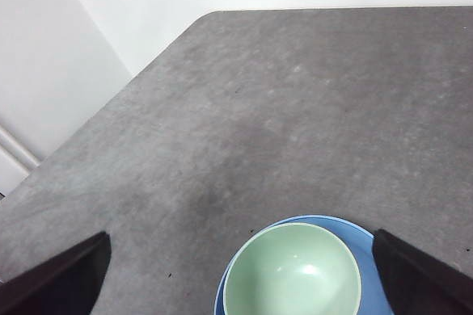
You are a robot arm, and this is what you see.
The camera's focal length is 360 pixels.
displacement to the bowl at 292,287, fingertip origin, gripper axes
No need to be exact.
right by 6 centimetres, down by 21 centimetres, forward by 22 centimetres

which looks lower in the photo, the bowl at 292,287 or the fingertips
the bowl at 292,287

